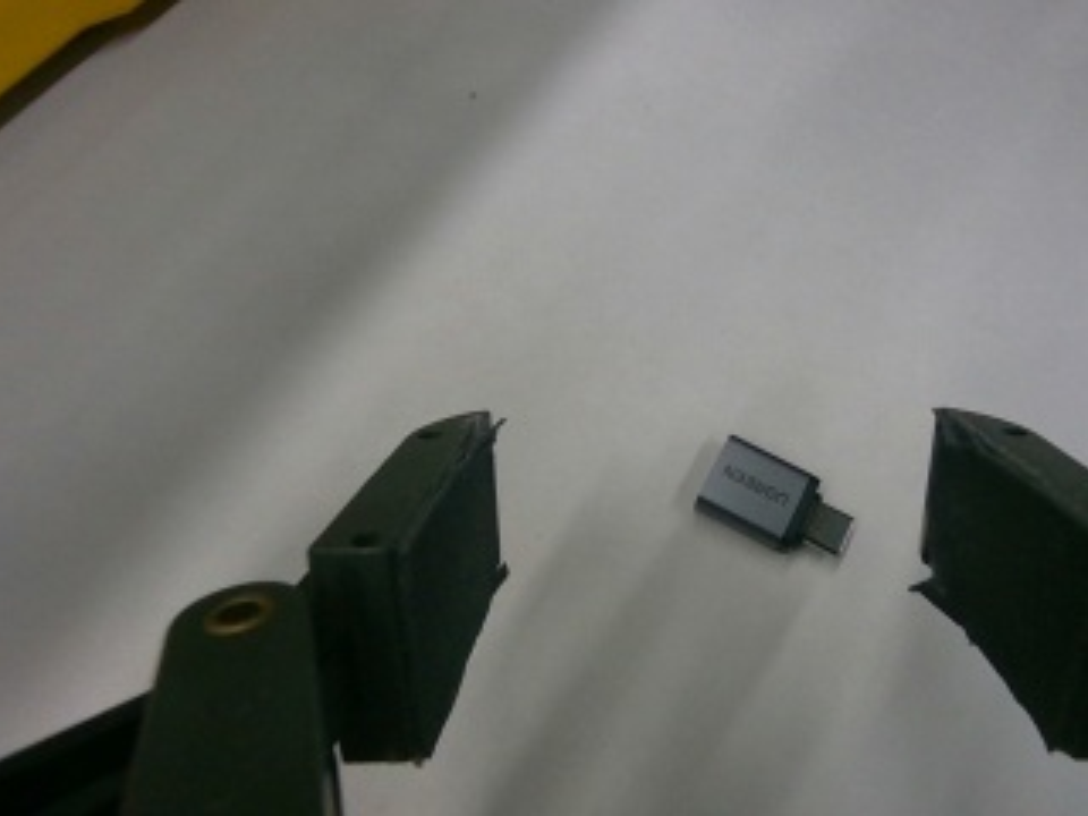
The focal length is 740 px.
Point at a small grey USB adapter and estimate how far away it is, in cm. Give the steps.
Pixel: (759, 498)
Edge pixels: (710, 470), (847, 538)
Size in the image = sqrt((847 - 710)^2 + (538 - 470)^2) = 153 px
Real size: about 2.7 cm
Depth = focal length * real size / size in the image = 740 * 2.7 / 153 = 13.1 cm
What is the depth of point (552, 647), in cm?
12.4
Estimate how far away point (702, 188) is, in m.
0.162
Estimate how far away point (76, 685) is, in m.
0.120
